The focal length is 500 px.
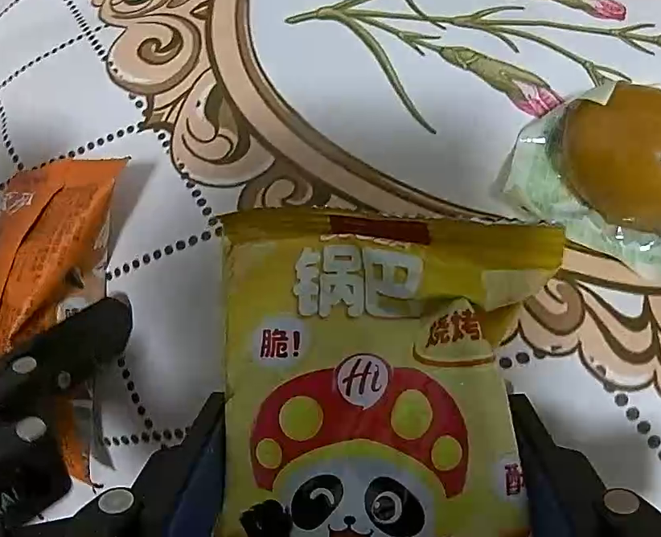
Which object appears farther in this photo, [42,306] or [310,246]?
[42,306]

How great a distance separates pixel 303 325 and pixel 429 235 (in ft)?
0.105

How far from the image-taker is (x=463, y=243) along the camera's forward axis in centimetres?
10.3

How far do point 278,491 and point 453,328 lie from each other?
0.151 ft

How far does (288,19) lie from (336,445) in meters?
0.145

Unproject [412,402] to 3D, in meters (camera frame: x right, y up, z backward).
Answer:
(0.015, -0.025, -0.089)

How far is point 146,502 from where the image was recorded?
0.075m

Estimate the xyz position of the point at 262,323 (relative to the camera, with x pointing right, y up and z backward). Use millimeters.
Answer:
(-14, -11, -101)

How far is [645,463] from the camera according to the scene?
11.2 centimetres

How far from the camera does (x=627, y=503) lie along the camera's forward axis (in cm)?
6.5

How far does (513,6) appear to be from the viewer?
0.140 metres

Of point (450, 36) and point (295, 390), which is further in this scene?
point (450, 36)

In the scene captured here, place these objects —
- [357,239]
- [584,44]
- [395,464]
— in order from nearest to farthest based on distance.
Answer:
[395,464]
[357,239]
[584,44]

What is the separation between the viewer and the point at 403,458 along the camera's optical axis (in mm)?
84

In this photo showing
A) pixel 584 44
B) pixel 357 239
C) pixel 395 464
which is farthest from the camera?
pixel 584 44

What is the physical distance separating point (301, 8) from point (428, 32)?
4.8 centimetres

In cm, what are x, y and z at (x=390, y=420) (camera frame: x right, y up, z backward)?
(1.1, -2.8, -8.8)

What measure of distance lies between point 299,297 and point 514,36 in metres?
0.110

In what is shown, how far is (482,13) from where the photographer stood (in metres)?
0.143

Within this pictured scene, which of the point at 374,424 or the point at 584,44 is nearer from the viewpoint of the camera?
the point at 374,424

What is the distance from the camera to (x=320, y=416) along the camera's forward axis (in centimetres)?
8.9

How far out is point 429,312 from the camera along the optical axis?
0.098 metres
